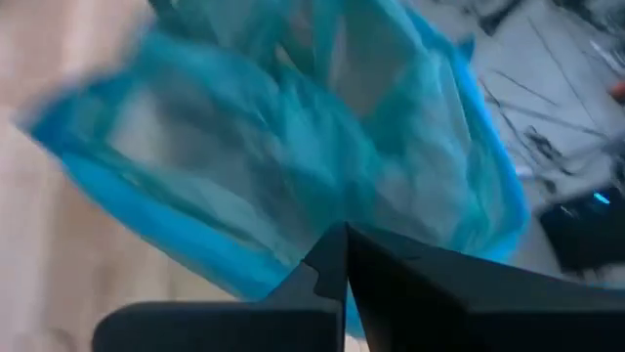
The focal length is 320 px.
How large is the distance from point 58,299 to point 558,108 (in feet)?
14.397

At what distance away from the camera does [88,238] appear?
0.291 m

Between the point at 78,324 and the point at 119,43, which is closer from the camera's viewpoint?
the point at 78,324

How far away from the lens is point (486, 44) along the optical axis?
329.9cm

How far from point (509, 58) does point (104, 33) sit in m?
4.048

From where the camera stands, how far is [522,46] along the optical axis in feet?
12.452

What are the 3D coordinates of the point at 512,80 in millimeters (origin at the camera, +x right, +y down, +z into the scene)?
(2024, -993, 3202)

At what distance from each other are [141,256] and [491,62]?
3679 mm

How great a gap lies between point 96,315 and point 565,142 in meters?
3.939

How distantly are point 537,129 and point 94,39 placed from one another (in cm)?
352.9

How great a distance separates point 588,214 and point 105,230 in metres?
2.611

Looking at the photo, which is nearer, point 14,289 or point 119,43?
point 14,289

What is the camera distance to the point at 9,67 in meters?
0.321

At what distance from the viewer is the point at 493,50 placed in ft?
10.933

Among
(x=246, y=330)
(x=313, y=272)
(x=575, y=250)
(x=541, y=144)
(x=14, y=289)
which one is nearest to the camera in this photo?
(x=246, y=330)

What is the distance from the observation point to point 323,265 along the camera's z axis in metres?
0.073

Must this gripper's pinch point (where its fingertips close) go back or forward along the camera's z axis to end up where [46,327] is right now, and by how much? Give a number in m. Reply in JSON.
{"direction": "forward", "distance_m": 0.143}

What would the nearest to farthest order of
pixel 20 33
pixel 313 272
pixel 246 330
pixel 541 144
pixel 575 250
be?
pixel 246 330, pixel 313 272, pixel 20 33, pixel 575 250, pixel 541 144

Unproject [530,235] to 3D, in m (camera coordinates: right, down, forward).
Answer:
(1.474, 0.388, 2.132)

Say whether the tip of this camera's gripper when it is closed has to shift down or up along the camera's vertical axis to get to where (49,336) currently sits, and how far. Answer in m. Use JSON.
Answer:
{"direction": "down", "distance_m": 0.108}

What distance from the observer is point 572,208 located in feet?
6.895

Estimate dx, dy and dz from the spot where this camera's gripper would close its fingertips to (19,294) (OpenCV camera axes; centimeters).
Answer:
(-24.8, 7.6, 14.4)

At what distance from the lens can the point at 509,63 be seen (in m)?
3.369

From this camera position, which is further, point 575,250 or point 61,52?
point 575,250

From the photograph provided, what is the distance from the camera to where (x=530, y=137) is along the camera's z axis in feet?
9.271

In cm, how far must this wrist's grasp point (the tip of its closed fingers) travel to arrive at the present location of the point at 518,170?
279.5

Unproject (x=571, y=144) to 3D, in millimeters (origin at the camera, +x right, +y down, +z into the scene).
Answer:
(2577, -338, 3130)
